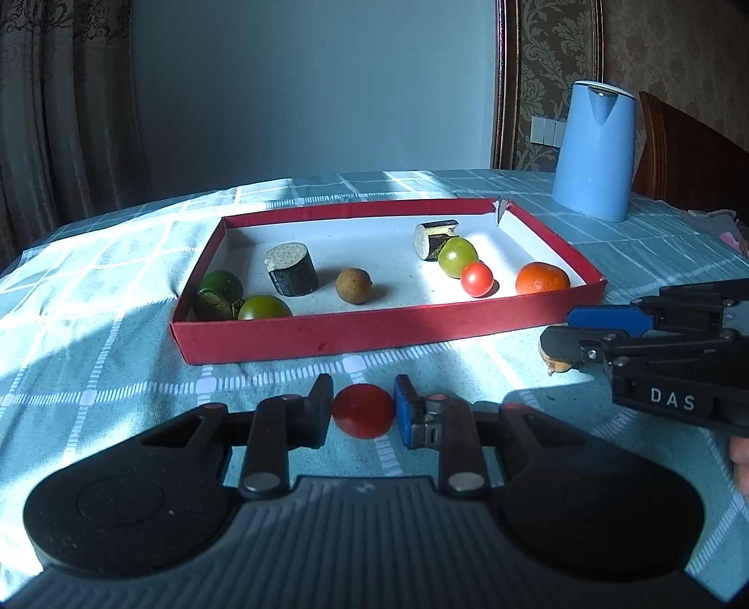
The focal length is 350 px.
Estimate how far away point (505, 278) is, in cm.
29.5
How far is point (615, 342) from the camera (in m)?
0.131
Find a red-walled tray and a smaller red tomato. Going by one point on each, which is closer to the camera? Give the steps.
Red-walled tray: pixel (420, 307), depth ~ 20.0 cm
Smaller red tomato: pixel (477, 280), depth ~ 25.8 cm
Depths: 20.0 < 25.8
Closer to the camera: red-walled tray
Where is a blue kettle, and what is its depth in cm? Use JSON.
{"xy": [597, 153], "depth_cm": 43.7}
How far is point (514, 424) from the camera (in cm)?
8.1
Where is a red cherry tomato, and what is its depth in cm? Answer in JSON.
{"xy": [363, 409], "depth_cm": 13.7}
